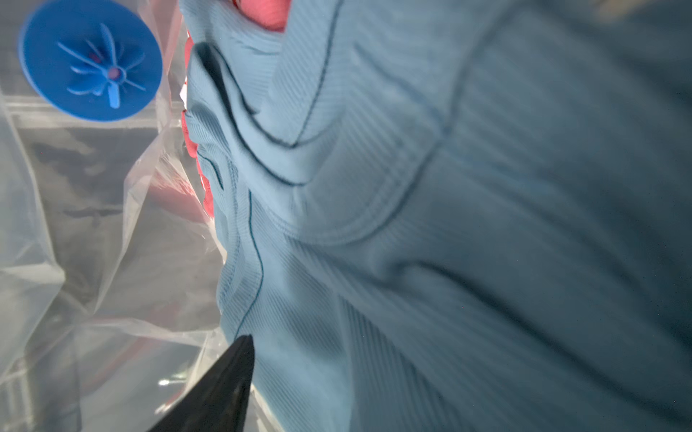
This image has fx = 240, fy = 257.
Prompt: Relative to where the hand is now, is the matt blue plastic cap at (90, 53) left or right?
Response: Left, that's it.

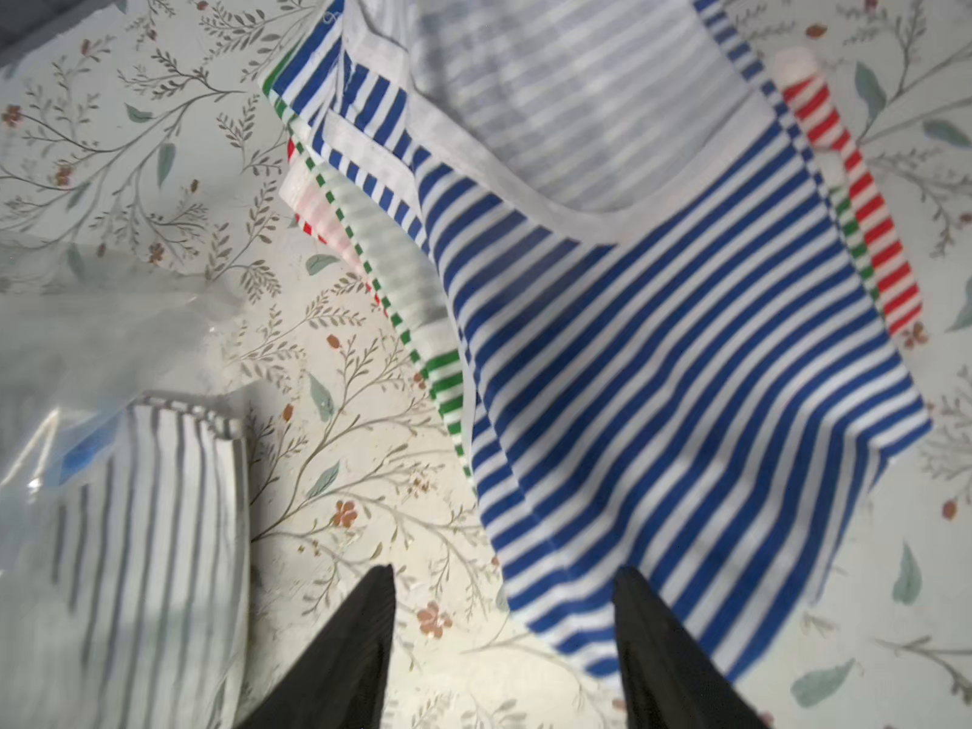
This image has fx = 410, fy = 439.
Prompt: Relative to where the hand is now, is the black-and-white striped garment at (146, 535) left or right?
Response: Left, that's it.

